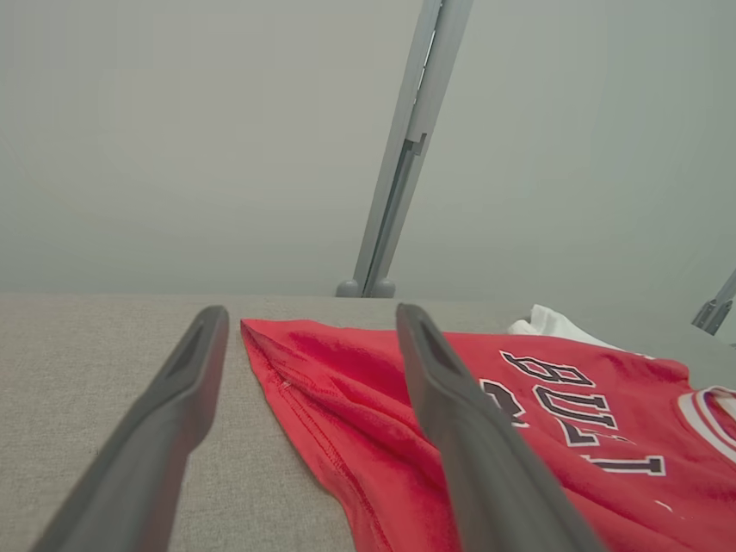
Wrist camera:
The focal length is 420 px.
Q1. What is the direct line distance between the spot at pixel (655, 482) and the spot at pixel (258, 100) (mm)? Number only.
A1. 566

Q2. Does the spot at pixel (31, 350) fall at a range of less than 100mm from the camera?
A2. no

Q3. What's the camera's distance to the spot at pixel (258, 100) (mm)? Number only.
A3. 557

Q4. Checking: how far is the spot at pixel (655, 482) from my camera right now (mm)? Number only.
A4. 281

